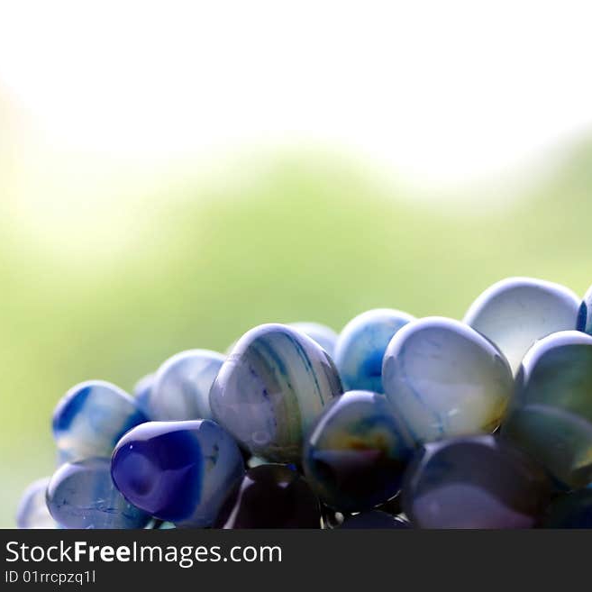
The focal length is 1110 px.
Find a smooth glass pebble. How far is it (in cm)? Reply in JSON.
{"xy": [574, 406], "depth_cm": 10.6}
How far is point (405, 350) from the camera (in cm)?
10.8
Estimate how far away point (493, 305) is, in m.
0.125
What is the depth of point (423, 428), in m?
0.107
